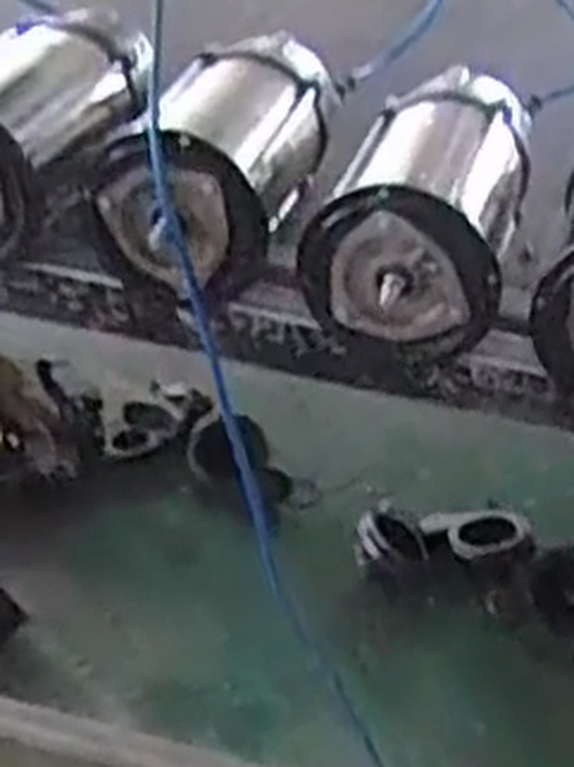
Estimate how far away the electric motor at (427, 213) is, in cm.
106.1
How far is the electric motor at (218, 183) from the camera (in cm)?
111.0
